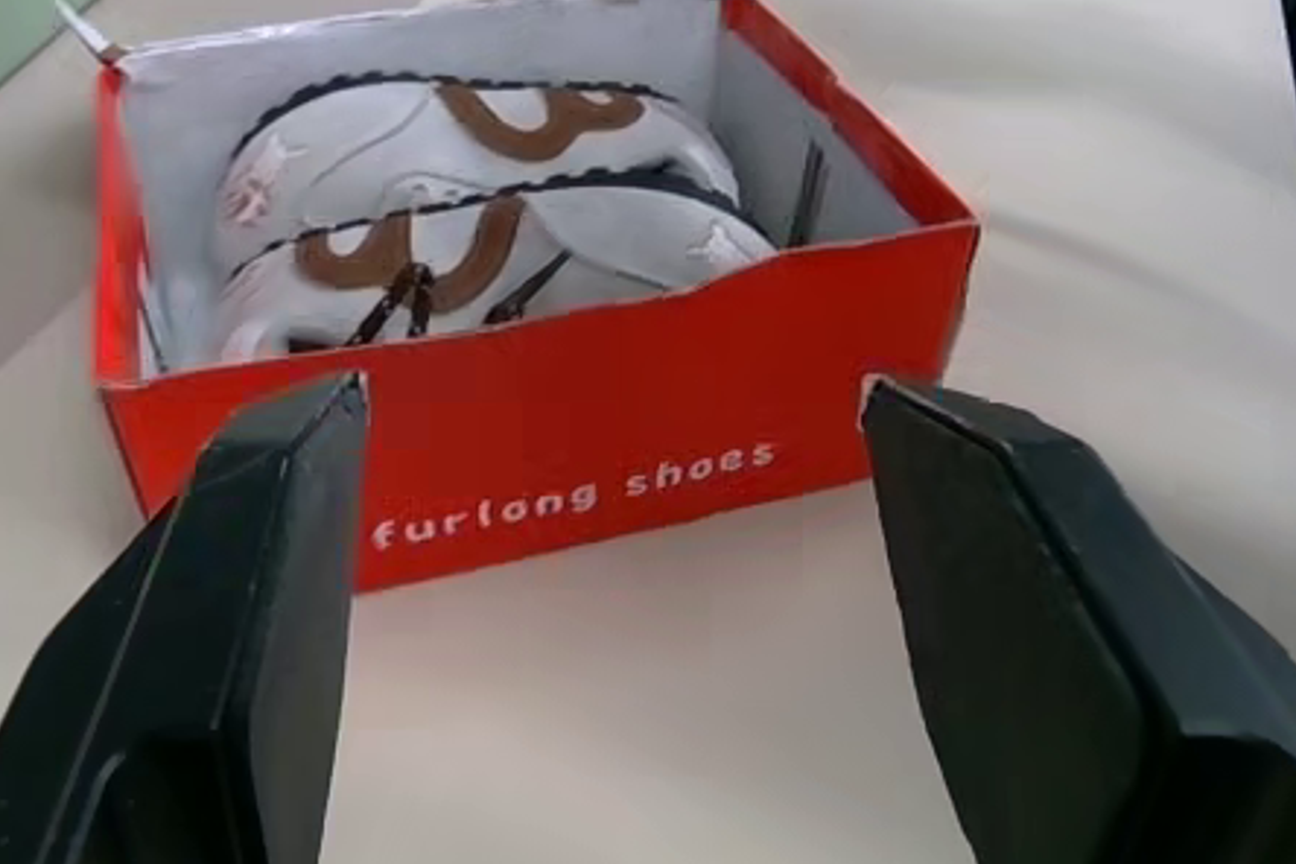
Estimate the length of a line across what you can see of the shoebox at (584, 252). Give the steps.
Actual size ~ 19.4 cm
Edges: (93, 322), (957, 199)
Size in pixels = sqrt((957 - 93)**2 + (322 - 199)**2) = 873 px
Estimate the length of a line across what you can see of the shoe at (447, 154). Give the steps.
Actual size ~ 13.4 cm
Edges: (226, 186), (686, 120)
Size in pixels = sqrt((686 - 226)**2 + (186 - 120)**2) = 465 px
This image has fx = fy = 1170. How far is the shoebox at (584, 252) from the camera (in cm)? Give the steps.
Depth = focal length * actual size / size in pixels = 1170 * 19.4 / 873 = 26.0 cm
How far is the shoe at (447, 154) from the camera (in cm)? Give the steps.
Depth = focal length * actual size / size in pixels = 1170 * 13.4 / 465 = 33.7 cm
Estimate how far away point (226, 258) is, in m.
0.33
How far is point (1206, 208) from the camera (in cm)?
39.7
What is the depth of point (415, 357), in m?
0.24
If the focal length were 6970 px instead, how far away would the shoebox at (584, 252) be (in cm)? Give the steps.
Depth = focal length * actual size / size in pixels = 6970 * 19.4 / 873 = 154.9 cm
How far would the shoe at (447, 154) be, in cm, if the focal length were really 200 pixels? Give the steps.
Depth = focal length * actual size / size in pixels = 200 * 13.4 / 465 = 5.8 cm
